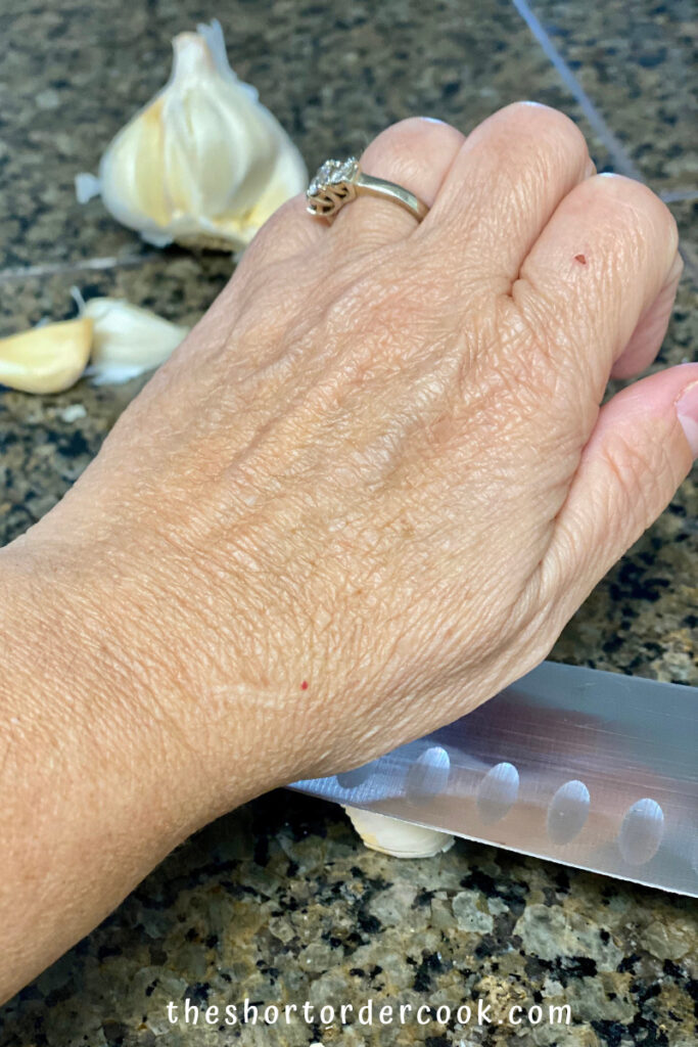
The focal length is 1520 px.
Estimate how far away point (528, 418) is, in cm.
22.8
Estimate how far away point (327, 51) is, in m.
0.38
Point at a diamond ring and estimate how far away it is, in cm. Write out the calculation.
Pixel: (353, 185)
Endpoints: (310, 183), (426, 206)
Size in the image = sqrt((426 - 310)^2 + (206 - 183)^2) = 118 px
Actual size ≈ 2.0 cm
Depth = focal length * actual size / size in the image = 1520 * 2.0 / 118 = 25.8 cm
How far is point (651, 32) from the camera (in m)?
0.38
